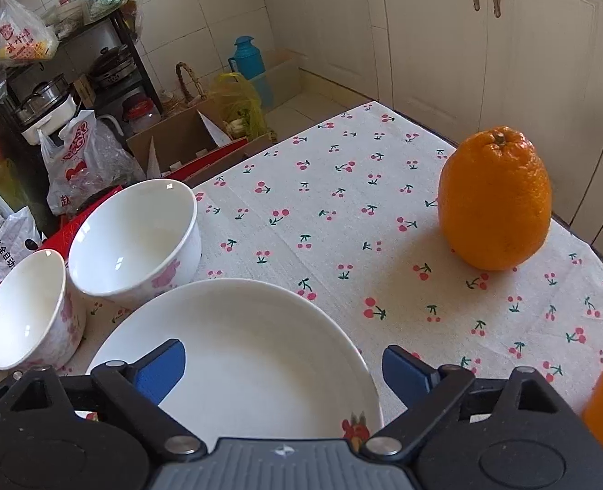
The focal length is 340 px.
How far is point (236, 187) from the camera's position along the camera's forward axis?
0.312 metres

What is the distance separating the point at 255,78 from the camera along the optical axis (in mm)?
1420

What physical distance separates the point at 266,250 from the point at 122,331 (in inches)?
4.77

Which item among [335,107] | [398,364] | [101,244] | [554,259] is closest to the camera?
[398,364]

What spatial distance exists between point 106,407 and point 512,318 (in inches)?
8.77

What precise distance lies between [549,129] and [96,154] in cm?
137.6

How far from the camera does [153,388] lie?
0.100 metres

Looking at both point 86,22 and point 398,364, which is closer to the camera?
point 398,364

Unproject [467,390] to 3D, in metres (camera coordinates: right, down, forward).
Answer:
(0.044, 0.037, 0.076)

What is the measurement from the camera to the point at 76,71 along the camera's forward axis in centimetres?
115.8

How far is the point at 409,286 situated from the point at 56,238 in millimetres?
684

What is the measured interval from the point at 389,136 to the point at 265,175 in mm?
128

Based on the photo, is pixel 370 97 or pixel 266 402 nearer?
pixel 266 402

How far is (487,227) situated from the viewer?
18.0 centimetres

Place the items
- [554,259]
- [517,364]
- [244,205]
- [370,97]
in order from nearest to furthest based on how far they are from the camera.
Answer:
[517,364] < [554,259] < [244,205] < [370,97]

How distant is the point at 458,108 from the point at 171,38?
1299 mm

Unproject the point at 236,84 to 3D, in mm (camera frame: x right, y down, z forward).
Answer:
(-235, -603, 1156)

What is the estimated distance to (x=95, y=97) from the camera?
45.00 inches

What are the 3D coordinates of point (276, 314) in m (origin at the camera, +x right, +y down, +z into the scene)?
(-0.013, 0.036, 0.175)

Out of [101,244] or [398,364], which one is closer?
[398,364]

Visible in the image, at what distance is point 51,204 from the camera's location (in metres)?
1.048

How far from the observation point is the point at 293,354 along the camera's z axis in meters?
0.172

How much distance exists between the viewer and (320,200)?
0.281 m
